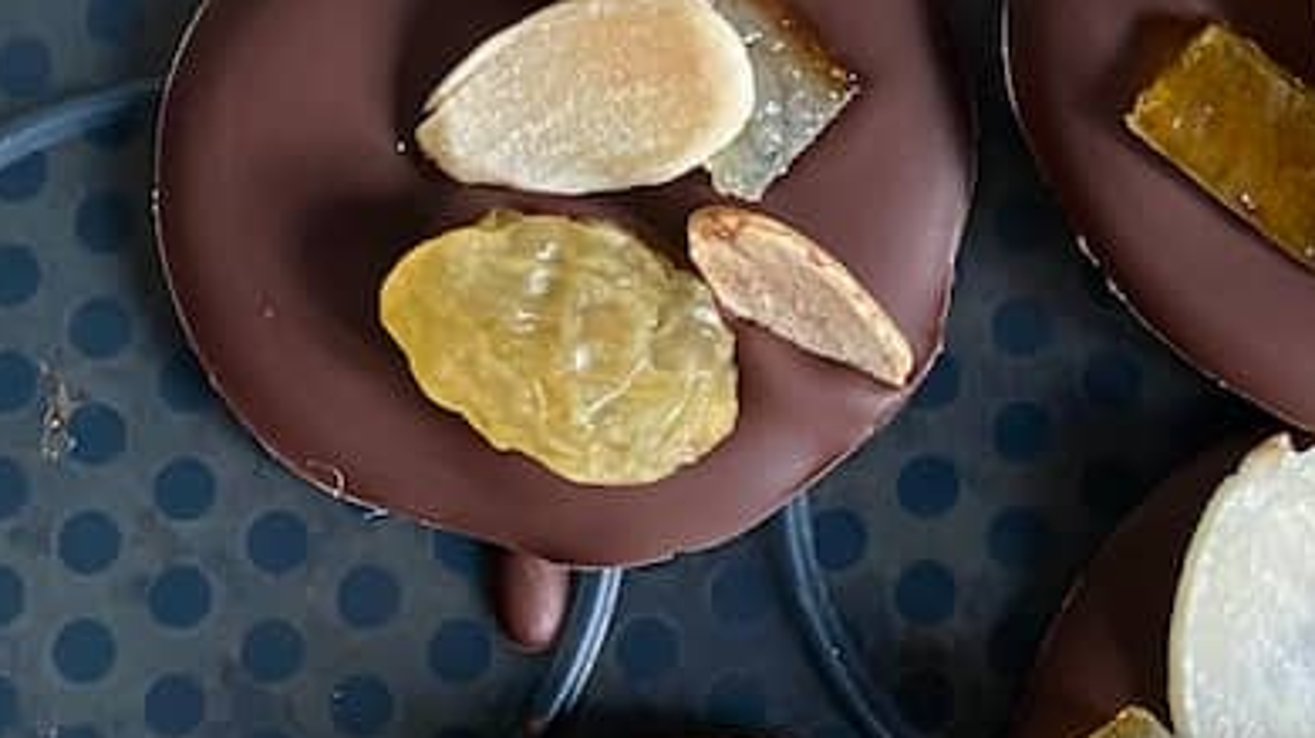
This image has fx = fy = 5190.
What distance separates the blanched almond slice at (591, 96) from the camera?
0.306 m.
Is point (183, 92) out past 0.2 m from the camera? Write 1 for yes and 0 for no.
1
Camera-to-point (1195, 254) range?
0.314 m.
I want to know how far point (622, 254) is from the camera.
0.307 m.
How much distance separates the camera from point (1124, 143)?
0.314 m.
